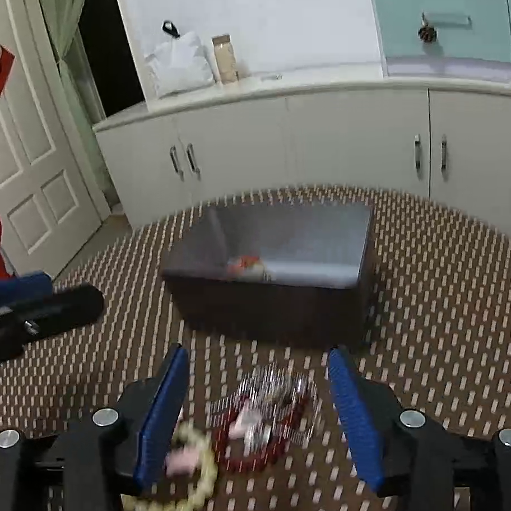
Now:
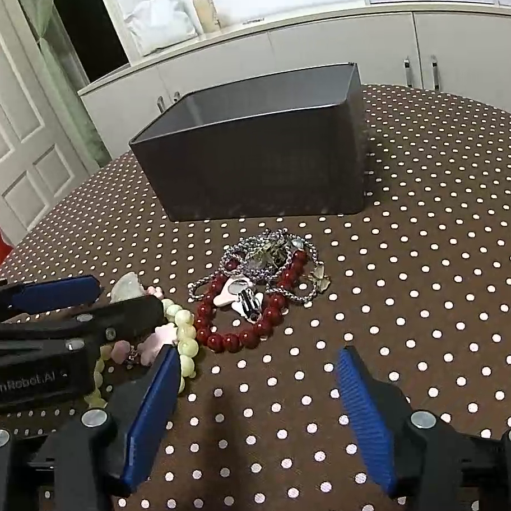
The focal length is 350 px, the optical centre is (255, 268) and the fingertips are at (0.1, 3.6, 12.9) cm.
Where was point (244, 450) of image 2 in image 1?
out of view
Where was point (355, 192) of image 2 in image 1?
[356, 340]
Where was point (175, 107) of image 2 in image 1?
[199, 222]
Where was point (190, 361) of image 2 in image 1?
[211, 486]
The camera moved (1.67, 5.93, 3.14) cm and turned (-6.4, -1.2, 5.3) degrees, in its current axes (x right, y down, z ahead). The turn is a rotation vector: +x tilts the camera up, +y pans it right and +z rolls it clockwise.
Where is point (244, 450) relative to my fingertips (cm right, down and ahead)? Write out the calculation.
Same point in image 1: out of view, so can't triangulate
Estimated depth ≈ 11.8 cm
Right of the camera ≈ -0.4 cm
Down from the camera ≈ 6.8 cm
Offset = (right, down, depth) - fingertips = (-0.4, 6.8, 11.8) - (0.1, 3.6, 12.9) = (-0.5, 3.2, -1.1) cm
Between the fingers? no
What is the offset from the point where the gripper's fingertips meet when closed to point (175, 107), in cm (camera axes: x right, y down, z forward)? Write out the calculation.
Same point in image 1: (199, 222)
Lens distortion: too large to triangulate
Estimated depth ≈ 24.9 cm
Right of the camera ≈ -6.3 cm
Down from the camera ≈ -12.7 cm
Offset = (right, down, depth) - fingertips = (-6.3, -12.7, 24.9) - (0.1, 3.6, 12.9) = (-6.4, -16.3, 12.0) cm
Between the fingers? no
